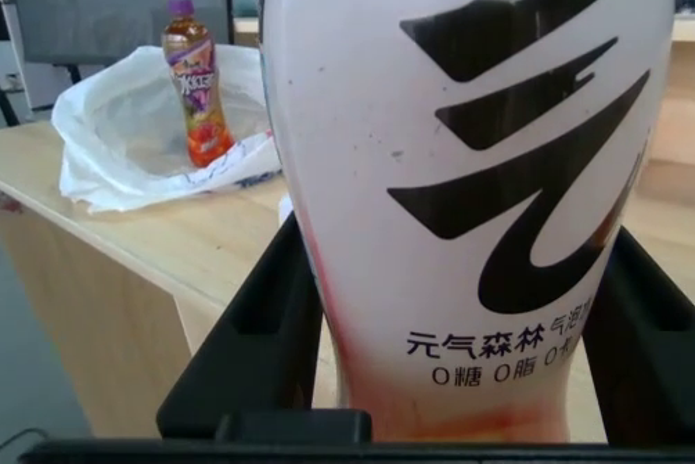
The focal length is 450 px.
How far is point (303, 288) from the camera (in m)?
0.092
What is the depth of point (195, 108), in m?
0.618
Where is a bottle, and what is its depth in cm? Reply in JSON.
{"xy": [188, 46], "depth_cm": 58.4}
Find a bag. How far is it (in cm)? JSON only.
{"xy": [118, 119], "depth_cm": 63.9}
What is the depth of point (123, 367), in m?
1.171
